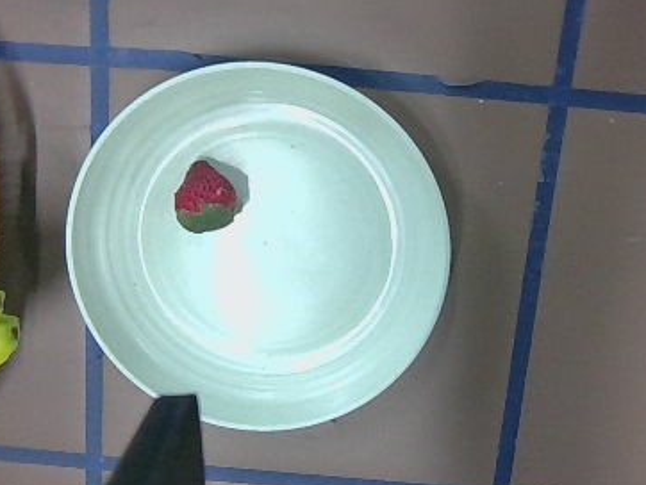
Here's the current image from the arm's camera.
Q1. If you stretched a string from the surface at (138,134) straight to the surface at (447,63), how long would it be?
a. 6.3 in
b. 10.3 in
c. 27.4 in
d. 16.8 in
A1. a.

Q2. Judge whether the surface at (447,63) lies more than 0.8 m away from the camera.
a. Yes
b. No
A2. b.

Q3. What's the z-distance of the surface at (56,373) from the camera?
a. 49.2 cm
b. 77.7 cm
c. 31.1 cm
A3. a.

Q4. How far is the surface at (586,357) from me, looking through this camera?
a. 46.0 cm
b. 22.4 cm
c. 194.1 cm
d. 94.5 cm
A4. a.

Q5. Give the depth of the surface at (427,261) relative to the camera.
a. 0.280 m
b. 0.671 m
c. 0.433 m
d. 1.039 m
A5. c.

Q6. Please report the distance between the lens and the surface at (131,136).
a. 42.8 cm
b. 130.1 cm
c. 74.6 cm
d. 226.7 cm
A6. a.

